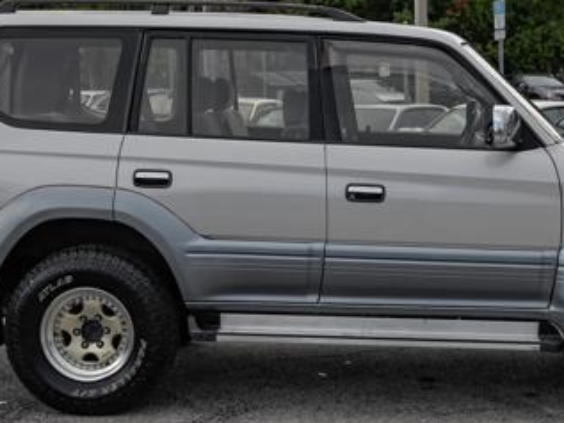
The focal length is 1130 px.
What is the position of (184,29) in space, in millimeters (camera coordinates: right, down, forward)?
(-500, -933, 5788)

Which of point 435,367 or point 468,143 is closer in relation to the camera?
point 468,143

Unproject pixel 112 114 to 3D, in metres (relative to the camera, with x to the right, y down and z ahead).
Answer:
(-0.85, -0.49, 5.75)

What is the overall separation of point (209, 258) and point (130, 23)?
129cm

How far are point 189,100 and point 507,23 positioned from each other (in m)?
40.7

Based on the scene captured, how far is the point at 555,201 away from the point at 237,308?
65.8 inches

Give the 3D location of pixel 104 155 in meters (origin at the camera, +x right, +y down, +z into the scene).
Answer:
(-0.89, -0.28, 5.68)

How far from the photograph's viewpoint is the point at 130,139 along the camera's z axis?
570 cm

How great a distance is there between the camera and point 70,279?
5684mm

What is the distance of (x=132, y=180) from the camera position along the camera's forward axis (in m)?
5.63

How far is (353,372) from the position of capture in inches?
259

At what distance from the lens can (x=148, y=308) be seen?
5.63 meters

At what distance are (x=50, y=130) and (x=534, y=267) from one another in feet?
8.26

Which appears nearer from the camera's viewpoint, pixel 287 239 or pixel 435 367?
pixel 287 239

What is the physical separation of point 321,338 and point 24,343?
1.49m

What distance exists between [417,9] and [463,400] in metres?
14.3

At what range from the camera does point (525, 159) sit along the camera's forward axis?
5.51 meters

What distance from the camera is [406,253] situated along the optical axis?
5.54 m

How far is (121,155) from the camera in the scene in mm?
5671

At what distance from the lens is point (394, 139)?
5.59m
